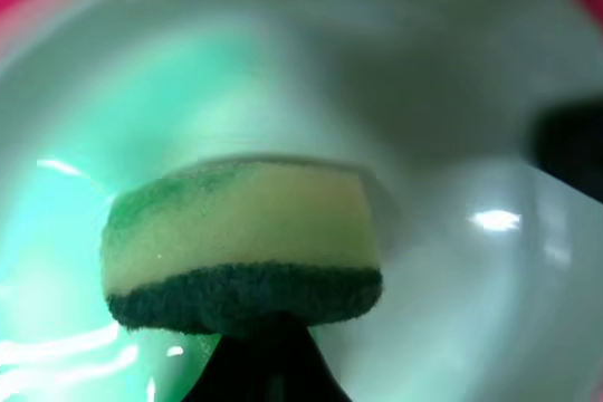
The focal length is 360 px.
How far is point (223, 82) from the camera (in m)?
0.07
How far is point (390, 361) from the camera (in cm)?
10.8
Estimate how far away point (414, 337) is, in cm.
10.7
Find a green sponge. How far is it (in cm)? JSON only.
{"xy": [240, 241], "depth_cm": 7.7}
